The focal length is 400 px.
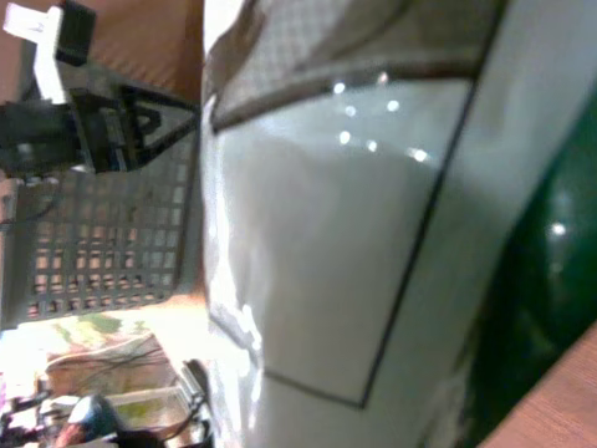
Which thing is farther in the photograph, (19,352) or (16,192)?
(19,352)

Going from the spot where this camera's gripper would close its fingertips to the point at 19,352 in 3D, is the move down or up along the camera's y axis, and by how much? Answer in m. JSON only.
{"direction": "down", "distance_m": 0.659}

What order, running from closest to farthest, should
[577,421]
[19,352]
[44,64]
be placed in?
[577,421] → [44,64] → [19,352]

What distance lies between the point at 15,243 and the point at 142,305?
0.209 metres

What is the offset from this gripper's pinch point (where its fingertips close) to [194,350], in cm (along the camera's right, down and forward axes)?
(-17.7, 18.0, 59.2)

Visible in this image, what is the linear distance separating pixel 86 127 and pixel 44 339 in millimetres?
2429

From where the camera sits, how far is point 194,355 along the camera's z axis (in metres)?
0.685

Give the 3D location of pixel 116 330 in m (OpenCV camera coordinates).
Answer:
(-1.111, 0.649, 2.463)

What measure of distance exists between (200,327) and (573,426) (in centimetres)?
54.8

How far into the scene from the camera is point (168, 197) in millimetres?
647

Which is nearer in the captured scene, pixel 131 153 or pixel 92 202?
pixel 131 153

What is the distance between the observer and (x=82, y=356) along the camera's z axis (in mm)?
2316

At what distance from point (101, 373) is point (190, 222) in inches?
79.91

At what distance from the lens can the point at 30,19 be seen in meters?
0.342

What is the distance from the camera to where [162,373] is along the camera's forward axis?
2.391m

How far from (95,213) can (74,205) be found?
3.0 cm

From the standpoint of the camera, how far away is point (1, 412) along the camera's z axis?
1.853m

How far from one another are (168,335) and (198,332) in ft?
0.477

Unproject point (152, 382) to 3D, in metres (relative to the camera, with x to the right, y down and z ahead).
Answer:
(-0.842, 0.915, 2.327)

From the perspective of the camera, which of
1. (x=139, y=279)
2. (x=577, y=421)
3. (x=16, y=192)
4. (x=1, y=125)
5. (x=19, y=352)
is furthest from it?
(x=19, y=352)

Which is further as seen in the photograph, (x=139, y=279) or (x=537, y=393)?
(x=139, y=279)

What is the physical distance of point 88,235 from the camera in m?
0.585

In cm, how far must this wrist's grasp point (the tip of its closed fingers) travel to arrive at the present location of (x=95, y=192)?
56.8

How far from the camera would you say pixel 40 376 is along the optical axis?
2148 mm

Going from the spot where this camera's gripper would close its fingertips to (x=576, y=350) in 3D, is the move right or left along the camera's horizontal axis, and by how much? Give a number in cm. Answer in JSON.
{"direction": "right", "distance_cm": 16.9}

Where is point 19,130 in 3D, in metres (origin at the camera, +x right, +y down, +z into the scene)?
(-0.211, -0.071, 0.304)

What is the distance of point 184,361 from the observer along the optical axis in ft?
2.248
